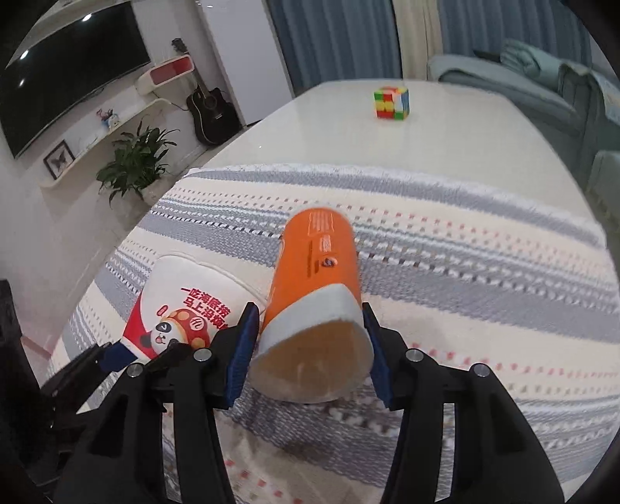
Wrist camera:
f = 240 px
d_depth(the spot at pixel <241, 189>, the spot at pixel <499, 257>) (cm)	15.4
d_depth(the spot at pixel <322, 131>, the spot at pixel <427, 178>) (cm)	14.8
d_depth(the spot at pixel <452, 175>, the spot at pixel <272, 378>) (cm)	14.4
depth at the spot at pixel <375, 344> (cm)	8.8
